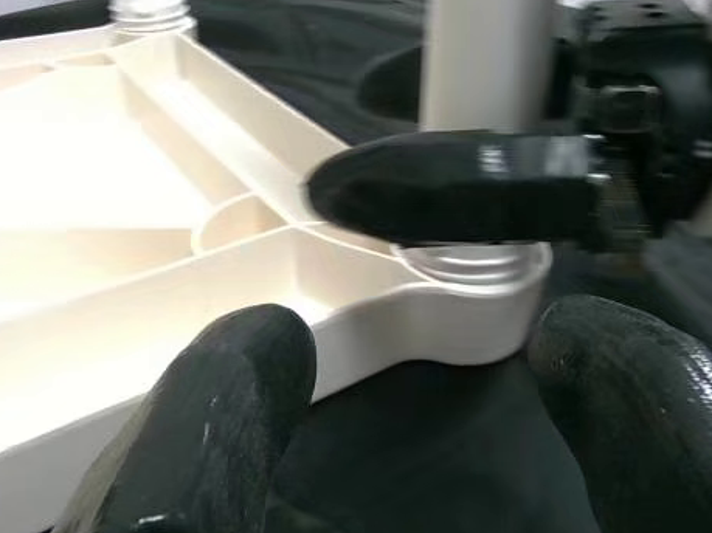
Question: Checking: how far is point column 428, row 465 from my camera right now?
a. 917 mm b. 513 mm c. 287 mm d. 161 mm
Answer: d.

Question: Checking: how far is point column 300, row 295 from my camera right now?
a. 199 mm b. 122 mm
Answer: a.

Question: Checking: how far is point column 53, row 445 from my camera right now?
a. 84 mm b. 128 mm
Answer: b.

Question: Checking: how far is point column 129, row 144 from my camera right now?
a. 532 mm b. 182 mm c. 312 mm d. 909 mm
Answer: c.

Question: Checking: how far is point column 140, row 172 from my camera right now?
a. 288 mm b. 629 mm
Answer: a.

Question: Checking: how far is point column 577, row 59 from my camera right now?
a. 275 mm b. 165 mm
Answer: b.

